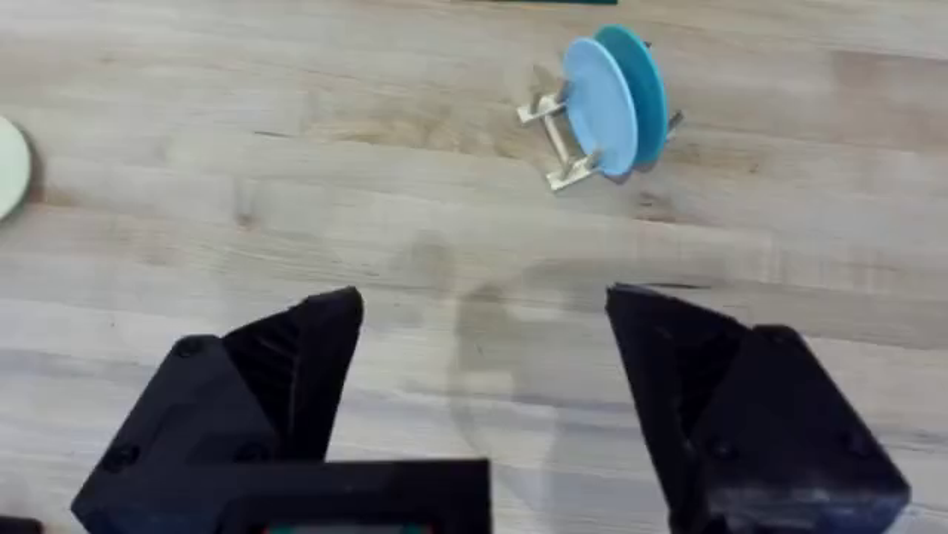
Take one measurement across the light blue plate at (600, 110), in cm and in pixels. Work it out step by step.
Actual span ≈ 11.2 cm
Opposite edges: (580, 38), (619, 175)
Span in the image = sqrt((619 - 580)^2 + (175 - 38)^2) = 142 px
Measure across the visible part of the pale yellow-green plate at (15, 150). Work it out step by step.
Actual span ≈ 7.5 cm
Opposite edges: (15, 126), (15, 206)
Span in the image = 206 - 126 = 80 px
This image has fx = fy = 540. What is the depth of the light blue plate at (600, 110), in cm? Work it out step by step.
Distance = focal length * actual span / span in the image = 540 * 11.2 / 142 = 42.6 cm
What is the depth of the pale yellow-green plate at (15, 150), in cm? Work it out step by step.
Distance = focal length * actual span / span in the image = 540 * 7.5 / 80 = 50.6 cm
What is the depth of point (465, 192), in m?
0.51
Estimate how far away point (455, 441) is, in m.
0.49
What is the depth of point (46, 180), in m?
0.51
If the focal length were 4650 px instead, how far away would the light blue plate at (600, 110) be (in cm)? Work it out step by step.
Distance = focal length * actual span / span in the image = 4650 * 11.2 / 142 = 366.8 cm
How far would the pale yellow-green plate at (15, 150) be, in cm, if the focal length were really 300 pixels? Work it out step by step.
Distance = focal length * actual span / span in the image = 300 * 7.5 / 80 = 28.1 cm
